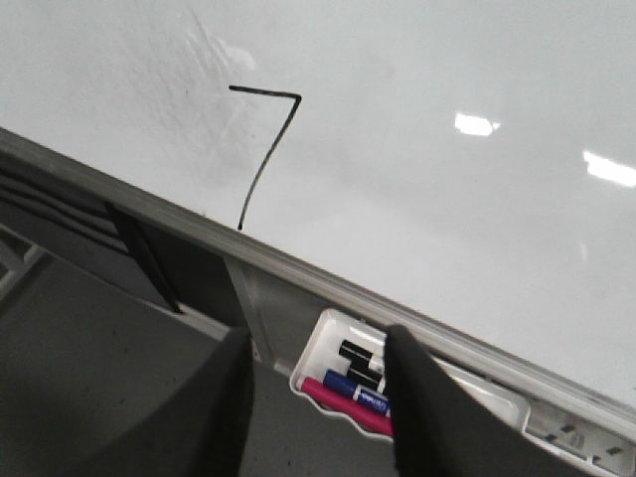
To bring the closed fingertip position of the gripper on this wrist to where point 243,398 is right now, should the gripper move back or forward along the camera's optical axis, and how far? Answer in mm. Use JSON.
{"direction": "back", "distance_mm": 25}

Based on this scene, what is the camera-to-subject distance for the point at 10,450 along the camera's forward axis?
3.580 ft

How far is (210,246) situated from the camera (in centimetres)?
36.9

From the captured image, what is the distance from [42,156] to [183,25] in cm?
17.1

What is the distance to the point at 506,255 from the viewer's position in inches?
11.36

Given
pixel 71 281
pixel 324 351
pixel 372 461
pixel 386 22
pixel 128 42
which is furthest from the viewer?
pixel 71 281

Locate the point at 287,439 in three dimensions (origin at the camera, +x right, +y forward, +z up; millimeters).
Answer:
(-76, 1079, -466)

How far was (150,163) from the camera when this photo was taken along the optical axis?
1.207ft

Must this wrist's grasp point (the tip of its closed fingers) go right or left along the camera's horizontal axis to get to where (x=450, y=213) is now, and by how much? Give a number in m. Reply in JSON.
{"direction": "right", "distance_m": 0.077}

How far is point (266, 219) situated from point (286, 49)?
4.46 inches

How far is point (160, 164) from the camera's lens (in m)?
0.365

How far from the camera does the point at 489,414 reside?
0.250 feet

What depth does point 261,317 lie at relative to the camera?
23.69 inches

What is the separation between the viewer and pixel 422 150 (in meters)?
0.291

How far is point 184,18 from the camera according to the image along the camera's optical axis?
328 millimetres

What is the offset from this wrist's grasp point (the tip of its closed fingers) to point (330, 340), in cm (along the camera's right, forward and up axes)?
(0.8, 35.8, -7.8)

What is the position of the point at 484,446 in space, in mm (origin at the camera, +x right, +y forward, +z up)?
(22, 67, -30)

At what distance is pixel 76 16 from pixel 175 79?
0.092 meters

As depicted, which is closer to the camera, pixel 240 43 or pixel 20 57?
pixel 240 43

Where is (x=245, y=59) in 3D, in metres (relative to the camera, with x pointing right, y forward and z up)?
(-0.050, 0.318, 0.110)

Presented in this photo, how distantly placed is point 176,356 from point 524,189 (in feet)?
3.572

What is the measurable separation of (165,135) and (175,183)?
35mm

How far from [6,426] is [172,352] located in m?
0.395

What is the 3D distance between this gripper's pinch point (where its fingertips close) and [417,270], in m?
0.203

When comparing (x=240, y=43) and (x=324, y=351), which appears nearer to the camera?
(x=240, y=43)

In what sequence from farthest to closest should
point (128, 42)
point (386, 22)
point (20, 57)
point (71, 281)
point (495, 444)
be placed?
point (71, 281), point (20, 57), point (128, 42), point (386, 22), point (495, 444)
